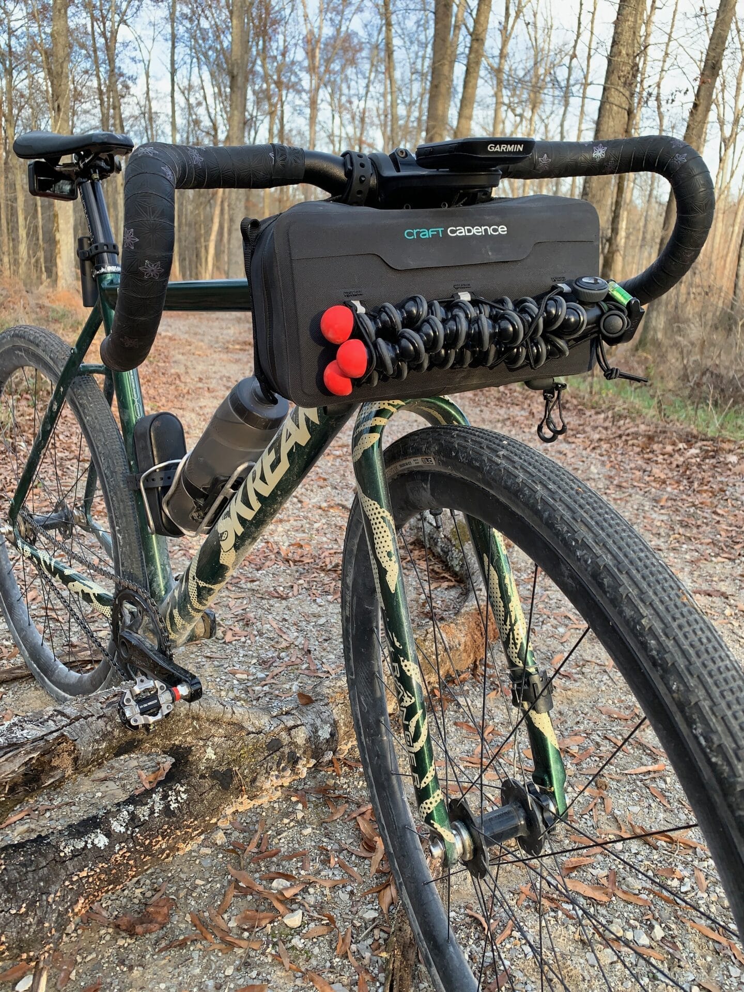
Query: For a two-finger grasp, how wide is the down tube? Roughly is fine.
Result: Approximately 44 millimeters.
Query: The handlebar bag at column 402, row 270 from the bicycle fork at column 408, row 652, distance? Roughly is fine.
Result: I'd say 353 millimeters.
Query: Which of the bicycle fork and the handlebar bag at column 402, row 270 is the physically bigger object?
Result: The bicycle fork wins.
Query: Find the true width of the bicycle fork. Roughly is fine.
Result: My estimate is 126 millimeters.
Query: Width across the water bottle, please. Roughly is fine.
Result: I'd say 63 millimeters.
